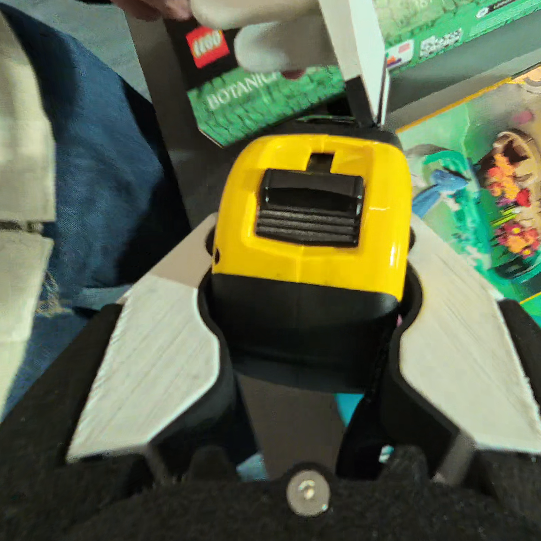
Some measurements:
Looking at this photo, what's the depth of the surface at [319, 371], in millimeters?
100 mm
The surface at [485, 327] is how far from the camera, in millimeters?
78 mm
How far does the camera sit from the surface at [72, 436], in millimeters?
68 mm
Not the pixel distance, the real one: how far is the surface at [319, 371] from the surface at [485, 327], in millimeters?
42 mm
Camera-to-surface at [355, 121] range, in millimeters?
115 mm
Is the surface at [320, 62] out past 200 mm from the camera?
No
Straight-line distance, the surface at [34, 473] to the surface at [75, 268], in millimeters?
255 mm
